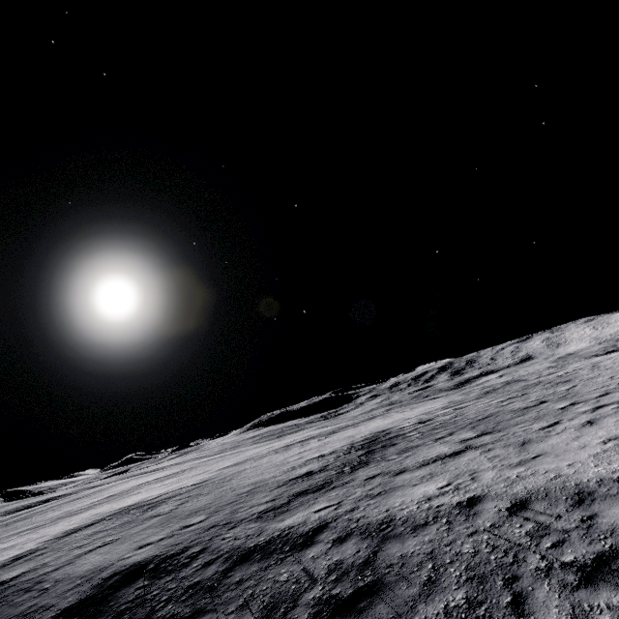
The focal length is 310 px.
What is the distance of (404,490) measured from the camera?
30.3 feet

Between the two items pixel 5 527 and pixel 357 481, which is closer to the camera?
pixel 357 481

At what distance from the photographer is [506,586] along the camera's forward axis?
4.90 m

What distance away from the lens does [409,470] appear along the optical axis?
35.9 ft

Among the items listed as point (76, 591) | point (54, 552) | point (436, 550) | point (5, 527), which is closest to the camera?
point (436, 550)

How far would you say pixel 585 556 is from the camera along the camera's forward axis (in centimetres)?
487

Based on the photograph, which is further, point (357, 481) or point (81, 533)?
point (81, 533)

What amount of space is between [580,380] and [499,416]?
23.4 feet

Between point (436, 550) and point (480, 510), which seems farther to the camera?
point (480, 510)

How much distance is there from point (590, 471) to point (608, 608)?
3.58 metres

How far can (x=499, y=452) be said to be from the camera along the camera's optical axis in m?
9.84

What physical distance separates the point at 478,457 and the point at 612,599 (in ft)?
19.8

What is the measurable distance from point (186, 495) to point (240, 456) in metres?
18.3

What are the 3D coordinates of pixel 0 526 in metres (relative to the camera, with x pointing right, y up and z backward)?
(-40.66, -28.57, -40.72)

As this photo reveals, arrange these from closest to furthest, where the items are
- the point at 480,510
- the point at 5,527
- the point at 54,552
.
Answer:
the point at 480,510 < the point at 54,552 < the point at 5,527

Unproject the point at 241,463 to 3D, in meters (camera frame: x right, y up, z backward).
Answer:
(-6.22, -14.08, -28.25)

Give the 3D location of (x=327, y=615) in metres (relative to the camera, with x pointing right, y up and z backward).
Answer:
(0.33, -5.58, -5.64)

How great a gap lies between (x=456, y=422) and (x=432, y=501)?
9772 mm

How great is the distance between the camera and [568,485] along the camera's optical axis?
6.61m

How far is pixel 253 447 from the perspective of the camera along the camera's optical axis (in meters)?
48.6

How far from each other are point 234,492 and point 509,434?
13.2 metres

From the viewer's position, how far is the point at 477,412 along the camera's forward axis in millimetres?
17469

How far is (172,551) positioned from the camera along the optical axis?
34.2 feet
